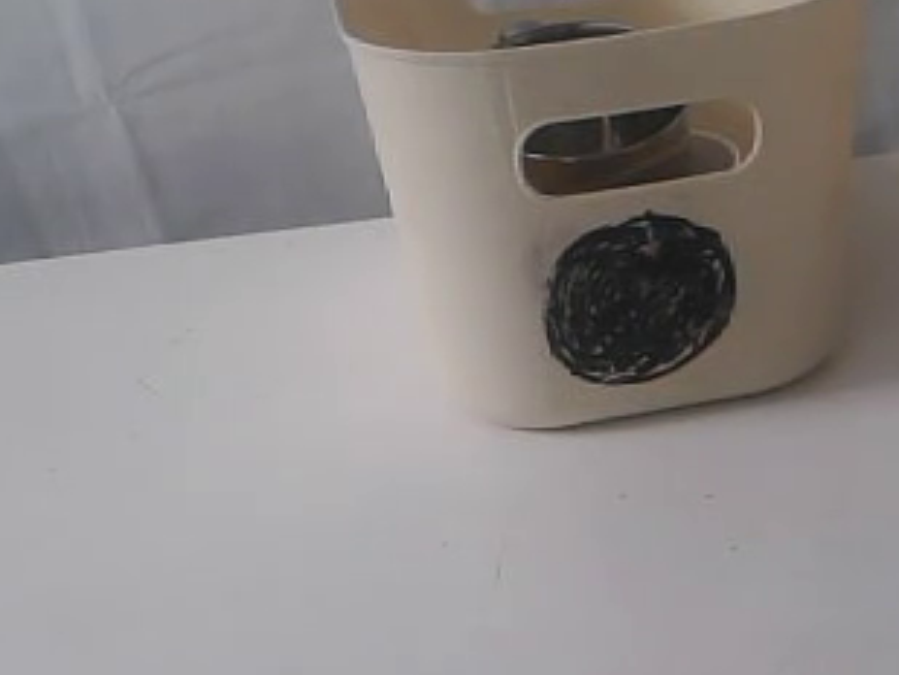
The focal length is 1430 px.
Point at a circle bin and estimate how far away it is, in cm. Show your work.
Pixel: (682, 283)
Edge pixels: (388, 180), (852, 112)
Apparent span = sqrt((852 - 388)^2 + (180 - 112)^2) = 469 px
True span ≈ 15.7 cm
Distance = focal length * true span / apparent span = 1430 * 15.7 / 469 = 47.9 cm
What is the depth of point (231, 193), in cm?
77.6
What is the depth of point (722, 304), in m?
0.499
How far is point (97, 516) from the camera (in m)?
0.509
